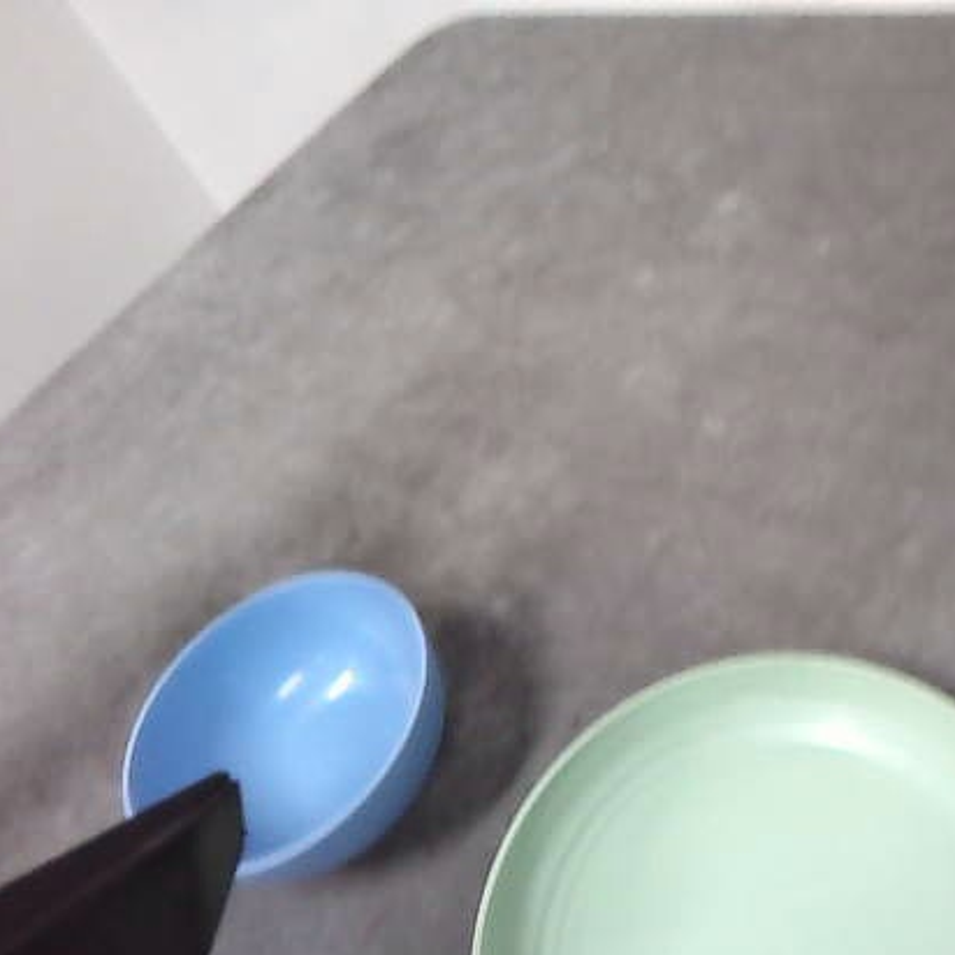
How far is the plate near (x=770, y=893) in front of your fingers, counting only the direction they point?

7.4 inches

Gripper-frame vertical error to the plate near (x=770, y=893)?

down: 6.5 inches

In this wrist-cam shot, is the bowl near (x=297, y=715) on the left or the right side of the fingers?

left

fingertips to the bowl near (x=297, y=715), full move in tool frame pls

left: 5.9 inches; down: 6.7 inches; forward: 12.4 inches

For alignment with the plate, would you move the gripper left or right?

right

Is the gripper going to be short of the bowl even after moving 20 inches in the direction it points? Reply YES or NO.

NO

